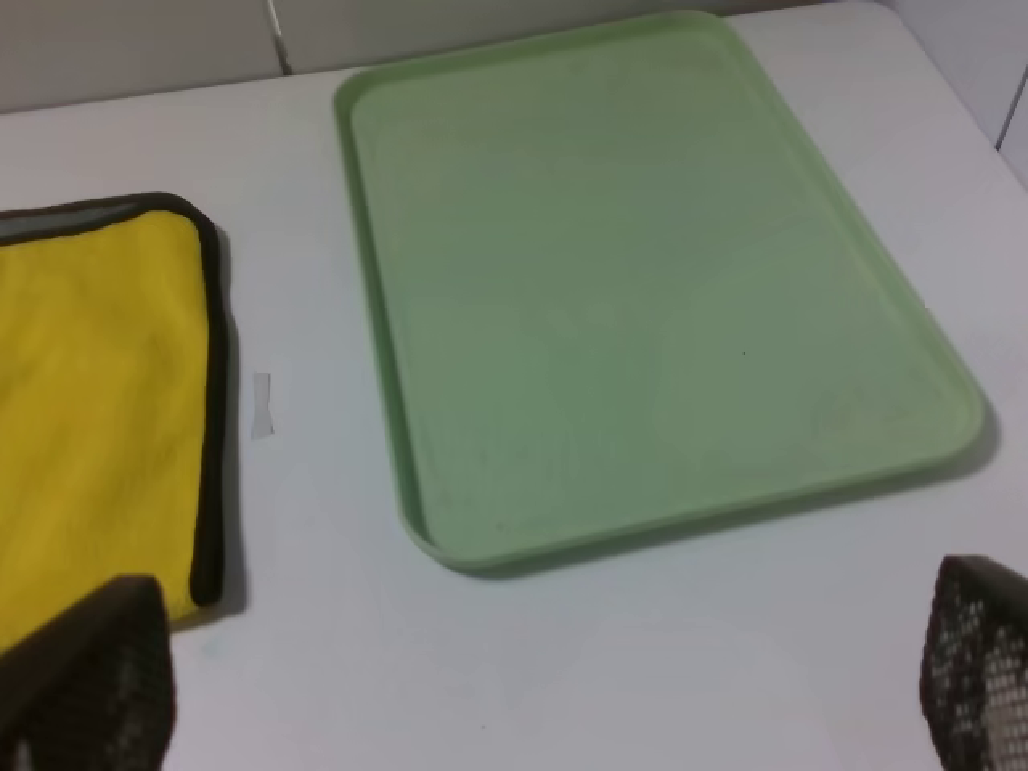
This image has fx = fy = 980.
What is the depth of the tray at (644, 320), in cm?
51.9
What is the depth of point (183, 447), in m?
0.45
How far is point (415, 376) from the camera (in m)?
0.48
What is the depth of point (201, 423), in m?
0.46
